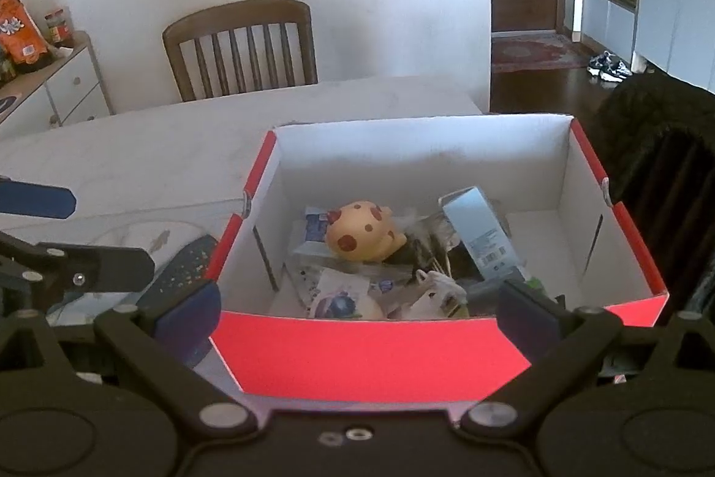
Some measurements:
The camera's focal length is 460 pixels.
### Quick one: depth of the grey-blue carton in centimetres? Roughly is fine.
34

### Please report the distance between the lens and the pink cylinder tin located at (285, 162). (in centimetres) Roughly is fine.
pink cylinder tin not visible

